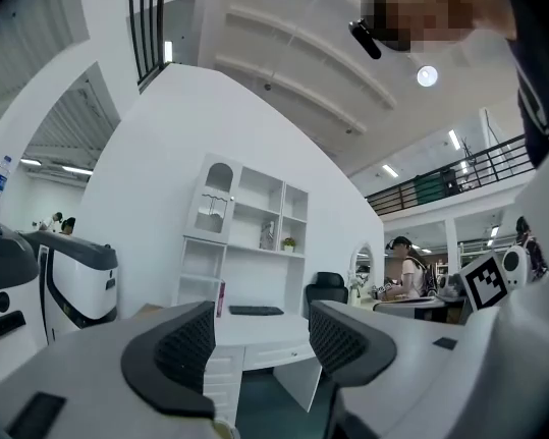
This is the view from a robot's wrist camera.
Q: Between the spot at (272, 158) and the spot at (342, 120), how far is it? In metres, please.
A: Around 5.02 m, point to point.
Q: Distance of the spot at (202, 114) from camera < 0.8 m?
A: Nope
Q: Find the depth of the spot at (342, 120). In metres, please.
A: The spot at (342, 120) sits about 4.95 m away.
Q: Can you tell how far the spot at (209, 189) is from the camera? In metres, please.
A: Its depth is about 1.05 m.
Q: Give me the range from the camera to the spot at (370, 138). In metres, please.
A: 5.06 m, roughly.
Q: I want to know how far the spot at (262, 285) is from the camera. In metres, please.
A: It's about 1.39 m away.
